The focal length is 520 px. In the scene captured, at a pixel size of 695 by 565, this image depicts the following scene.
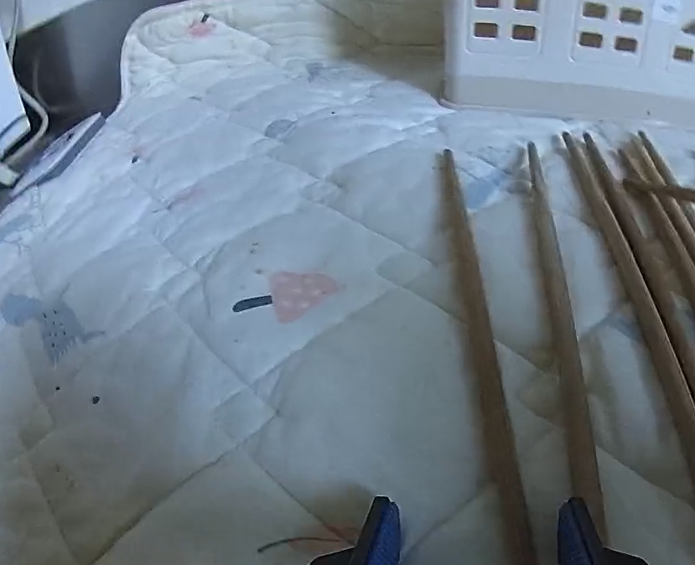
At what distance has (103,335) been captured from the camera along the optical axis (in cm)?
19.0

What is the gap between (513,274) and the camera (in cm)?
18.1

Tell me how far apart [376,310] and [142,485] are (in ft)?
0.31

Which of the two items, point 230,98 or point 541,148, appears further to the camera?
point 230,98

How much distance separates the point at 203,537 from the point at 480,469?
0.254ft

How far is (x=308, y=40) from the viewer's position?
0.42 m

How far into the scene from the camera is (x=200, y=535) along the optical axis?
0.12m

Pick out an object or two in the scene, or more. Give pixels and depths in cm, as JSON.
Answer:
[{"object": "white quilted mat", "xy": [183, 360], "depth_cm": 17.2}]

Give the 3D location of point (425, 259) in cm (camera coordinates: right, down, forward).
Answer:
(2.9, -0.9, 19.3)

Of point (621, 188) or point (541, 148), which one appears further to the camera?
point (541, 148)

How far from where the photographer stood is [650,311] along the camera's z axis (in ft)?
0.50

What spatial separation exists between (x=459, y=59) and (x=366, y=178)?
4.38 inches

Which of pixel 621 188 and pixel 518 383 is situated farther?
pixel 621 188

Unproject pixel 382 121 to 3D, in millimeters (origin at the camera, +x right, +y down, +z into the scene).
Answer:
(17, -96, 299)

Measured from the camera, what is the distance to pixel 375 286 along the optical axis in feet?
0.61

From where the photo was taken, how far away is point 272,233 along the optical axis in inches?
8.71

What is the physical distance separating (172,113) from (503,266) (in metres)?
0.31

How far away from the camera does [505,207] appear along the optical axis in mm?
215
